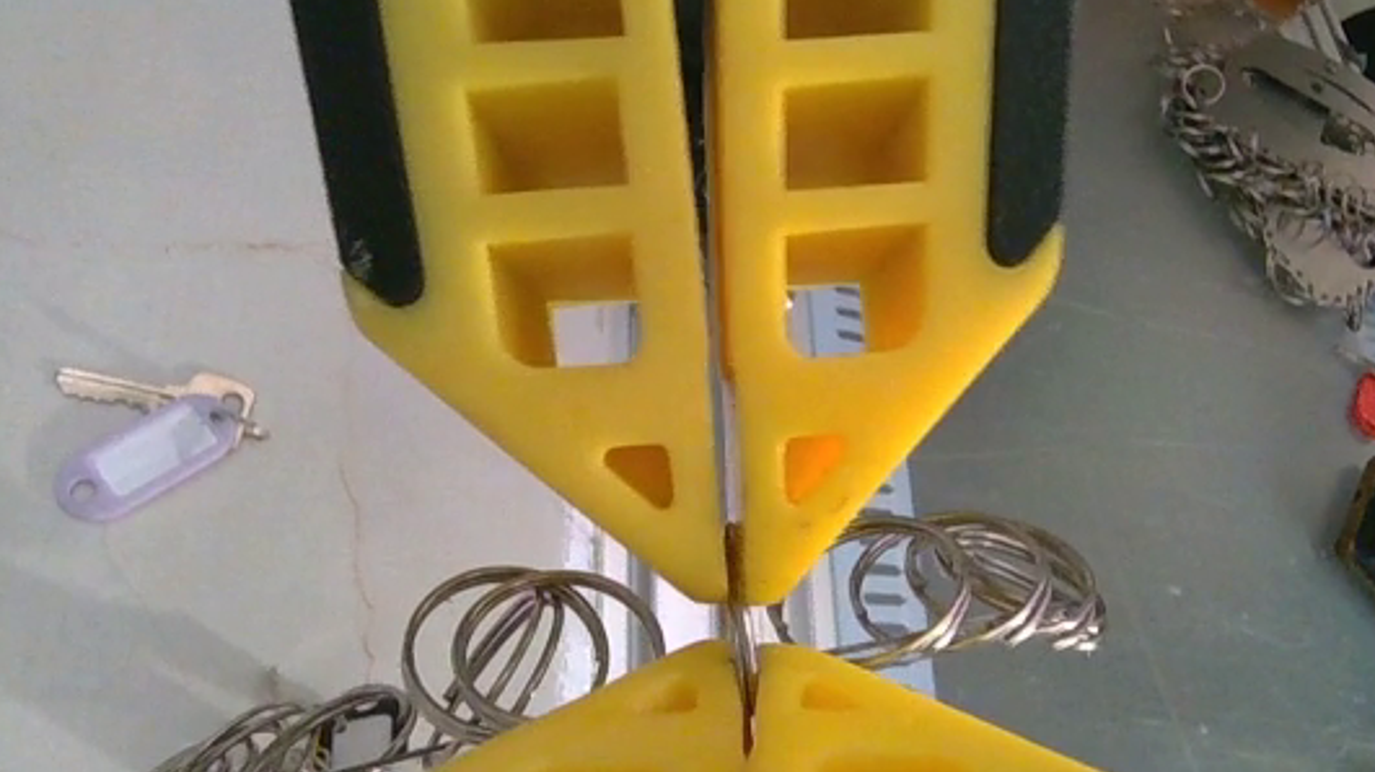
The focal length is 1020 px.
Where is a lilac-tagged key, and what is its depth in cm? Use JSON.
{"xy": [185, 436], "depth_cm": 29.9}
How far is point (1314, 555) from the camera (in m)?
0.491
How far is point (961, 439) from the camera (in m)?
0.429
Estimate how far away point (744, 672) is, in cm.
8.4
